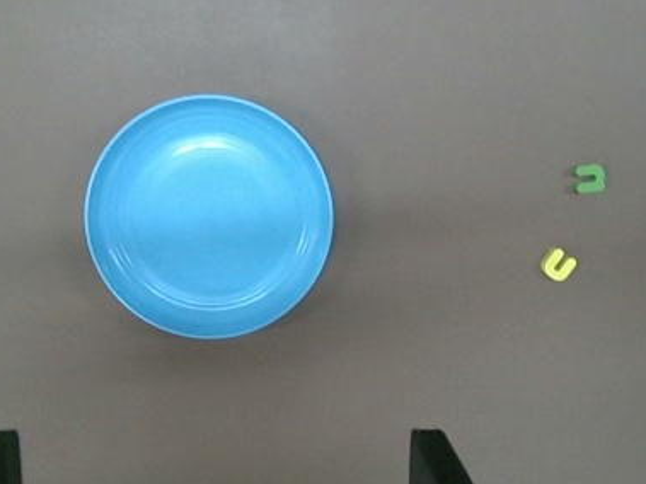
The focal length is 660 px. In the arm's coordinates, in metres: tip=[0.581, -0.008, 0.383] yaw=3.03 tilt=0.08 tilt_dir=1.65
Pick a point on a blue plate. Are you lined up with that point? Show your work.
Blue plate: pixel (210, 203)
Where the gripper would land: (239, 192)
Error right in the picture ≈ -0.024 m
Error up in the picture ≈ -0.009 m
Picture right, in the arm's axes = (cos(yaw), sin(yaw)) = (cos(3.03), sin(3.03)) = (-0.994, 0.111)
Picture up, in the arm's axes = (-sin(yaw), cos(yaw)) = (-0.111, -0.994)
Move = error right * picture right + error up * picture up = -0.024 * (-0.994, 0.111) + (-0.009) * (-0.111, -0.994) = (0.025, 0.006) m
Target = tip + move = (0.581, -0.008) + (0.025, 0.006) = (0.606, -0.002) m
Distance to move = sqrt(0.025^2 + 0.006^2) = 0.026 m
Lined up (within 0.02 m)? 0.026 >= 0.02, so no
